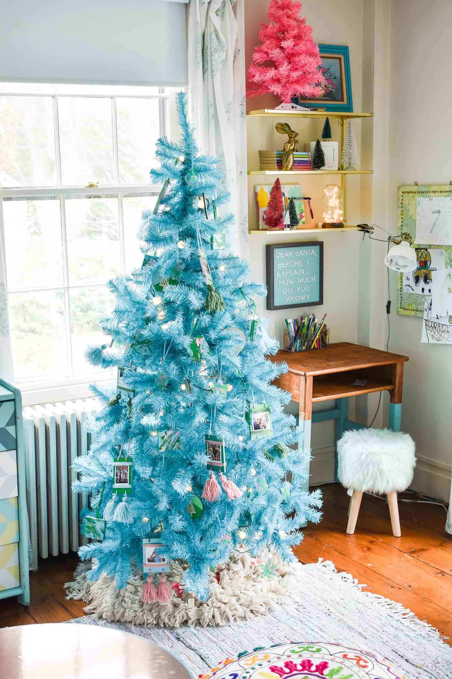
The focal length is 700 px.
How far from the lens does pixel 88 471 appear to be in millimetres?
2744

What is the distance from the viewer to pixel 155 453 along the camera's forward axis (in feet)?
8.45

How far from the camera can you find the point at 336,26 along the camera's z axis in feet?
11.8

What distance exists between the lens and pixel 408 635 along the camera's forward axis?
8.11 ft

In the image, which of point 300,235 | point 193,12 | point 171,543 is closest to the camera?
point 171,543

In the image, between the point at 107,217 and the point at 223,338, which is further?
the point at 107,217

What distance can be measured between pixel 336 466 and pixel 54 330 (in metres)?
1.74

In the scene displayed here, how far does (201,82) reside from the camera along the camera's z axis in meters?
3.07

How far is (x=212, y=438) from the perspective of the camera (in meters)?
2.54

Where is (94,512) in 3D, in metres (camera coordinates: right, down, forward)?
(-0.51, 0.67, 2.74)

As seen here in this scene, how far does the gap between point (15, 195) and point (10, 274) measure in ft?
1.12

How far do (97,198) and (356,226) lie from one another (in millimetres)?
1419

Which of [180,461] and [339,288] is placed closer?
[180,461]

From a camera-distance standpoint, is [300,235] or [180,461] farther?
[300,235]

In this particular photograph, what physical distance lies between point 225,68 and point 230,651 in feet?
7.75

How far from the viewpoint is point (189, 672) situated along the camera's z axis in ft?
5.26

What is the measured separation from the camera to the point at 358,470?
3143 millimetres

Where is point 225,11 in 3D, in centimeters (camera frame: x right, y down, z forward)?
(0, -142, 306)

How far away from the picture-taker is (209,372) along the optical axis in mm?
2602

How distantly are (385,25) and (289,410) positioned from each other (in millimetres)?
2065

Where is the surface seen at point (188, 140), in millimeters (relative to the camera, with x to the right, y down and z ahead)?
(-138, -718, 2549)

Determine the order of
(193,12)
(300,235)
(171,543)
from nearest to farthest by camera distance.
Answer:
1. (171,543)
2. (193,12)
3. (300,235)

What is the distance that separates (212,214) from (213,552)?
1301 mm
